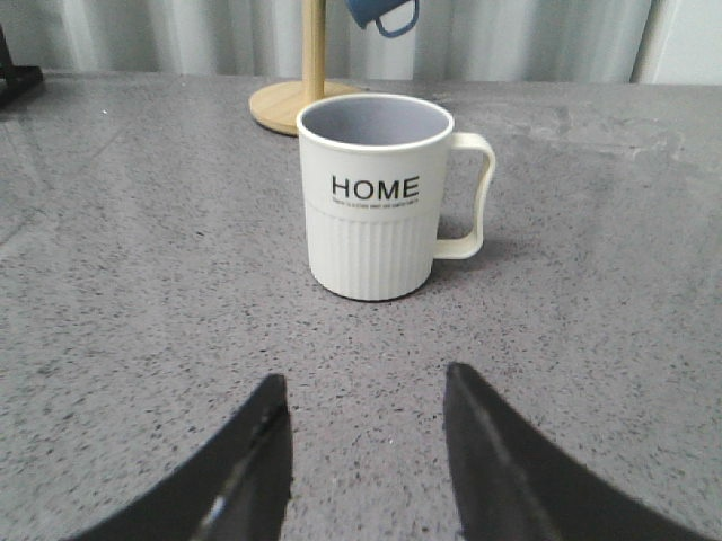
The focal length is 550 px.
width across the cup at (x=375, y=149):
0.104m
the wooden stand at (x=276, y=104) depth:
0.551m
